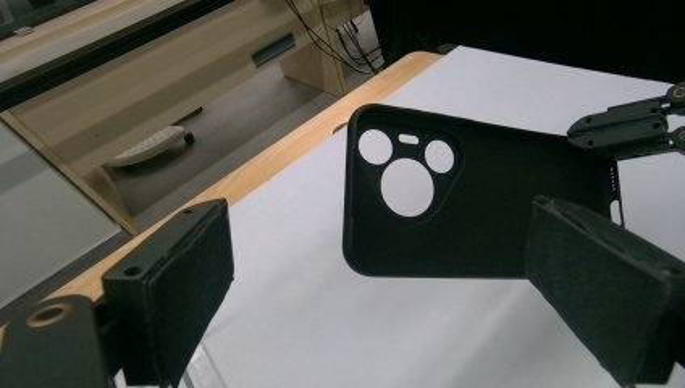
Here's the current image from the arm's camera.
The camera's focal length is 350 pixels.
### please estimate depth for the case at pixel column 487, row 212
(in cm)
17.8

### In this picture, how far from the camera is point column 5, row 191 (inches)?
43.2

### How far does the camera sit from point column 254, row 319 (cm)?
32.7

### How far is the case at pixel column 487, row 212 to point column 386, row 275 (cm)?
6.5

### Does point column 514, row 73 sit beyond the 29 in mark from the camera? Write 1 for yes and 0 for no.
0

